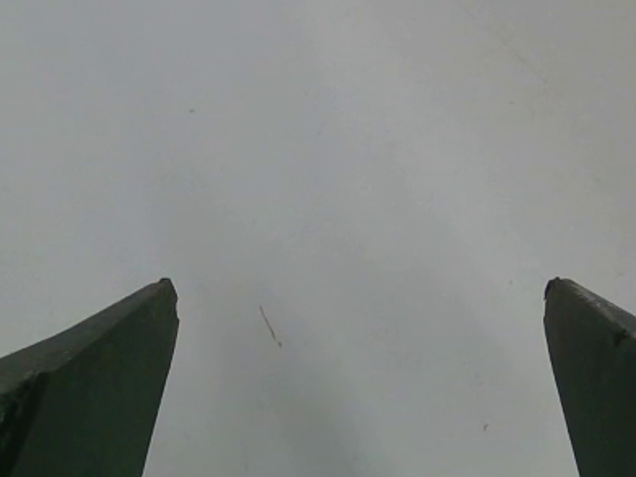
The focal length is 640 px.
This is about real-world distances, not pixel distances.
Operator: Find the distance between point (x=566, y=113) and point (x=620, y=248).
Robot: 8.1 centimetres
Operator: Calculate the distance from point (x=262, y=245) to point (x=100, y=443).
Robot: 25.6 centimetres
Operator: Has point (x=620, y=248) got more than 14 centimetres of space between it and the camera? Yes or no?
Robot: Yes
Operator: How far back from the lens is point (x=100, y=443)?
Robot: 11.2 centimetres
Operator: Give me the depth of point (x=331, y=178).
Robot: 36.5 centimetres
Operator: From the camera, how far is point (x=262, y=245)?
Robot: 36.5 centimetres
Operator: Looking at this photo, what's the depth of point (x=633, y=222)?
Robot: 31.6 centimetres
